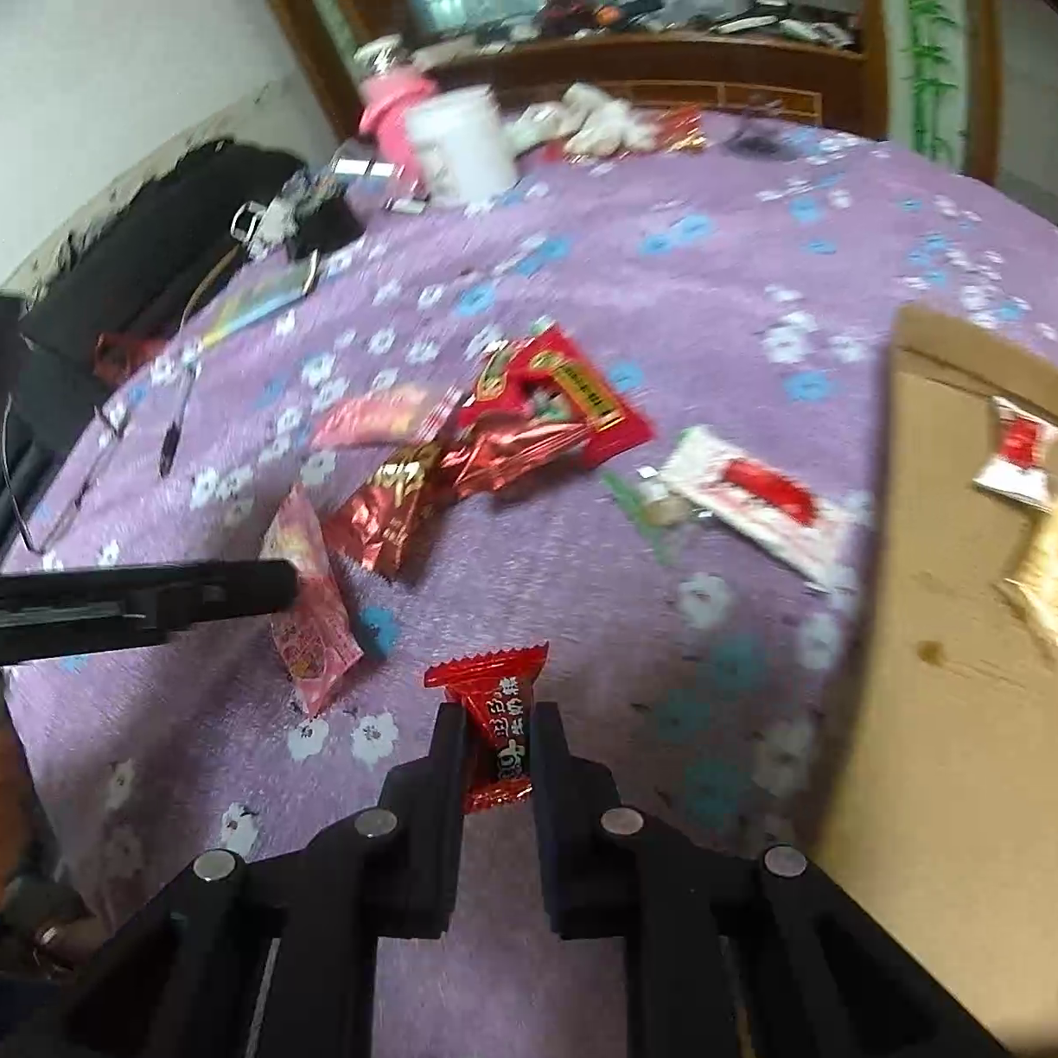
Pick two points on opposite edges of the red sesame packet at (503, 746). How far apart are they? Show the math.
True size: about 3.6 cm
Edges: (483, 655), (515, 801)
Size in pixels = sqrt((515 - 483)^2 + (801 - 655)^2) = 149 px
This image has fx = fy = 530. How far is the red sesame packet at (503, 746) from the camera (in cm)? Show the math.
Depth = focal length * true size / size in pixels = 530 * 3.6 / 149 = 12.8 cm
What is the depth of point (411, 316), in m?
0.31
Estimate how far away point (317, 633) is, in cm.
19.1
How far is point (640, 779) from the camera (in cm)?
15.6
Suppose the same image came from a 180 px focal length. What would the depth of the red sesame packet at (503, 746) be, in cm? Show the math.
Depth = focal length * true size / size in pixels = 180 * 3.6 / 149 = 4.3 cm
